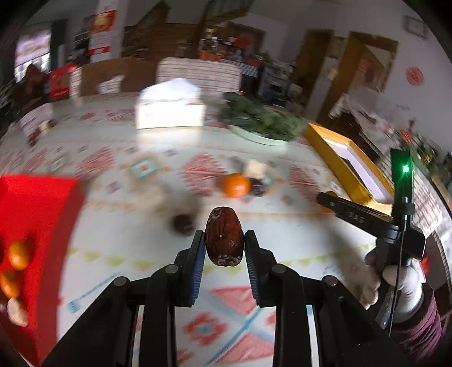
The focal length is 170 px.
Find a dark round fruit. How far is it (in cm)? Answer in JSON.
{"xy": [184, 223], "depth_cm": 16.8}
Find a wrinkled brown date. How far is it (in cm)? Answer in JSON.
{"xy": [225, 240], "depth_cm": 10.6}
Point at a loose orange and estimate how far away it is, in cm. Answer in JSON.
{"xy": [236, 185], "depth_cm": 22.2}
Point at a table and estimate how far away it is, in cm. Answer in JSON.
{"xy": [282, 231], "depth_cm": 21.5}
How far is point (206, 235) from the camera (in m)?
0.115
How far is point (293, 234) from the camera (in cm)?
21.6
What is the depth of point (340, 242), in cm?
22.0
